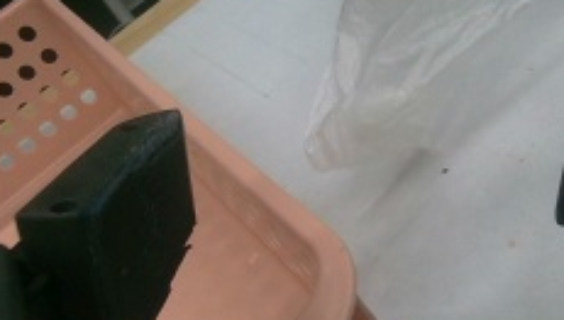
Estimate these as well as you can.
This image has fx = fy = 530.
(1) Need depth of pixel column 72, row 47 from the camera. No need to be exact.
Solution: 317 mm
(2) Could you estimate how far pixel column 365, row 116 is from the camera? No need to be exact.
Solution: 251 mm
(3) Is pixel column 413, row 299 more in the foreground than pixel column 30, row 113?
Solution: Yes
